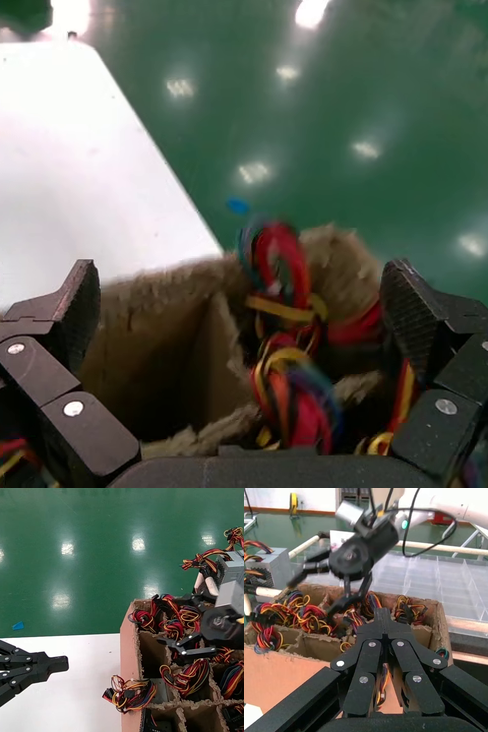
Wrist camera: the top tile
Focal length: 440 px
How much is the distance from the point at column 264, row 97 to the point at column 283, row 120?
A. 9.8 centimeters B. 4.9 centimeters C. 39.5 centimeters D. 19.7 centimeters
D
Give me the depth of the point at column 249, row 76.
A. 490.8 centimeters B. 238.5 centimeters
B
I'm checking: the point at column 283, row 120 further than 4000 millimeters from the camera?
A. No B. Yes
A
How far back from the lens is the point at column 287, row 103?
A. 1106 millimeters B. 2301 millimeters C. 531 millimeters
B
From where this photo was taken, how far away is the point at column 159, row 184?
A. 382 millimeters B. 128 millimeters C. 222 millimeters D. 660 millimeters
D
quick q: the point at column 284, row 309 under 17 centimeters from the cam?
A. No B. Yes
A
